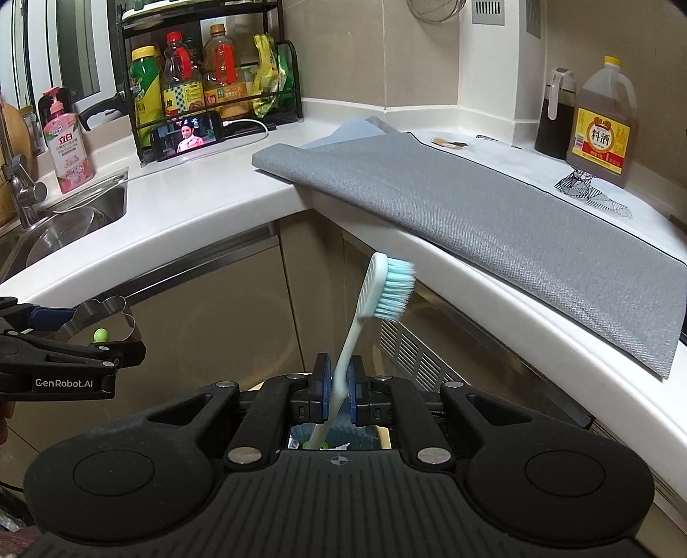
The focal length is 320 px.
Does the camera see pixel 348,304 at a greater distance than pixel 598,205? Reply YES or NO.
YES
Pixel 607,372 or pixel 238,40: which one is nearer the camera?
pixel 607,372
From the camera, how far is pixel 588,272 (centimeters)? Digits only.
20.4
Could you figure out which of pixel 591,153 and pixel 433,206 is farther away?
pixel 591,153
